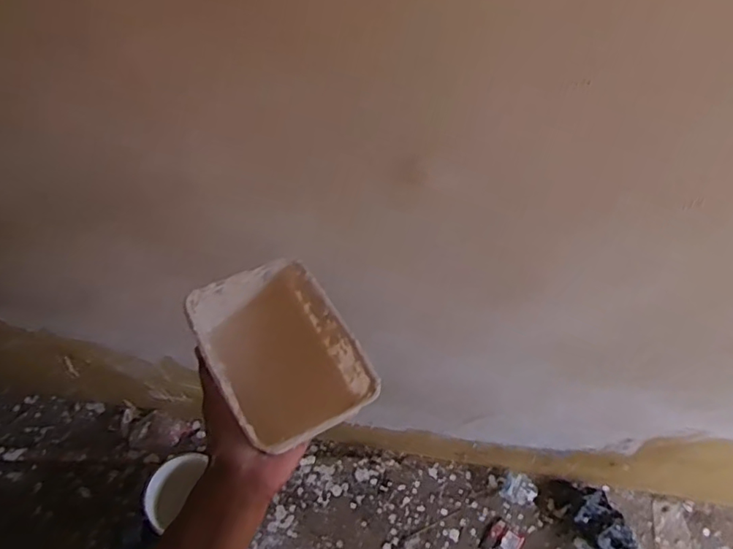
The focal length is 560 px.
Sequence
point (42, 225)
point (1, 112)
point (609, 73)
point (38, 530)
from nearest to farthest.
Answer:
1. point (609, 73)
2. point (1, 112)
3. point (42, 225)
4. point (38, 530)

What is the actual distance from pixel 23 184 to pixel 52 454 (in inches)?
38.48

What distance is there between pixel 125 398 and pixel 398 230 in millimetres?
1145

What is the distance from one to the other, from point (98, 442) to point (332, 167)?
1177mm

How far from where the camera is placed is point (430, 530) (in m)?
1.417

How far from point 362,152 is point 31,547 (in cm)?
131.3

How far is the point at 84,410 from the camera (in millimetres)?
1469

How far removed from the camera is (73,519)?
135.3 cm

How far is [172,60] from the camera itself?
1.684ft

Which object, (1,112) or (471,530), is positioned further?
(471,530)

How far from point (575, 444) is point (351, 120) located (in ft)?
3.137

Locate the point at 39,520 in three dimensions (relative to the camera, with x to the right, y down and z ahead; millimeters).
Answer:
(-774, 581, 1345)

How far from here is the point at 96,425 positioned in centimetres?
145.7

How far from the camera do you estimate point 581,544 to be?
1.399m

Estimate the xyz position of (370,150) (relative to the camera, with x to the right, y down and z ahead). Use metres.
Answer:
(0.005, -0.128, 0.577)

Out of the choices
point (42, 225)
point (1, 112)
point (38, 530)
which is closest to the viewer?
point (1, 112)

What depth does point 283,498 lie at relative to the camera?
4.644ft

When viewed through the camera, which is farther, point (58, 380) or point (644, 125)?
point (58, 380)

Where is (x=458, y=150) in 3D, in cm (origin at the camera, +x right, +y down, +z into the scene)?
(9.1, -12.3, 55.7)

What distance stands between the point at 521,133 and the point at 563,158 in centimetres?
5.2

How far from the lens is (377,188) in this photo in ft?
1.974

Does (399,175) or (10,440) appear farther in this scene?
(10,440)

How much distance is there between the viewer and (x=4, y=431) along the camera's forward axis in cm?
147.0
